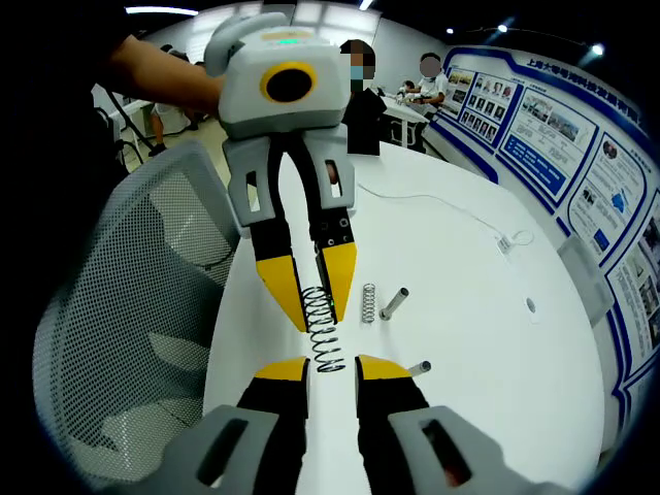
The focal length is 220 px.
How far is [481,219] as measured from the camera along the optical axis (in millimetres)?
515

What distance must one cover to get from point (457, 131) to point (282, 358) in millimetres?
3977

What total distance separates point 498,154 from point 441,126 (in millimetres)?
1705

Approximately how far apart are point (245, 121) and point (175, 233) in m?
0.204

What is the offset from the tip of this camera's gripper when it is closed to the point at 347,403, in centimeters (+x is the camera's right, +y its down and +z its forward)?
(1.0, 9.3, 6.2)

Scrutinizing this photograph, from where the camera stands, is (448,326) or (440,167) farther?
(440,167)

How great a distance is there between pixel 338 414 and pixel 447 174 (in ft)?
2.566

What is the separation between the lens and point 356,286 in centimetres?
29.0

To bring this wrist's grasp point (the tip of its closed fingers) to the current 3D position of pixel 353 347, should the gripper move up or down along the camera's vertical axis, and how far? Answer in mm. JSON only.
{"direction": "down", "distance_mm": 44}

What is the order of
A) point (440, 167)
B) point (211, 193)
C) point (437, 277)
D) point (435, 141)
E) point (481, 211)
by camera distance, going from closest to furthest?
point (211, 193) < point (437, 277) < point (481, 211) < point (440, 167) < point (435, 141)

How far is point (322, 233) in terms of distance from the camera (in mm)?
127

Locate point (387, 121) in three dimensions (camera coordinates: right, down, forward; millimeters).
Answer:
(571, -1437, 1959)

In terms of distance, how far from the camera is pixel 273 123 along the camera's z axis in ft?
0.357

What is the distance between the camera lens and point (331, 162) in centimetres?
12.9

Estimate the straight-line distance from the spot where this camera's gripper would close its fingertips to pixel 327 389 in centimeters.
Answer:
10.5

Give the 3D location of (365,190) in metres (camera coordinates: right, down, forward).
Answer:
(0.069, -0.142, 0.458)

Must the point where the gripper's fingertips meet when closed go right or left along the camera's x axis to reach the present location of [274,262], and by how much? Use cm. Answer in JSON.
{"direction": "left", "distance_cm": 3.8}

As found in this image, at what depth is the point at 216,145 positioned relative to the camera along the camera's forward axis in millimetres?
2124

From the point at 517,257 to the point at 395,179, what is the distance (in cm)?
40.8

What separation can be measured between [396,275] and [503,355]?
0.780ft

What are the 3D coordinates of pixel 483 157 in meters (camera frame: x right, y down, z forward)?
(2.071, -1.360, 2.262)

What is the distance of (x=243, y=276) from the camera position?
0.264m

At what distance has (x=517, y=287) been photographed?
1.182ft

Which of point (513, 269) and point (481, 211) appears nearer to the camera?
point (513, 269)

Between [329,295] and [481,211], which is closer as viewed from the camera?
[329,295]

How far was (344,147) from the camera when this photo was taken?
129 millimetres

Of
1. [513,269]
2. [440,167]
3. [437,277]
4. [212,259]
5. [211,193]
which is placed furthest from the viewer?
[440,167]
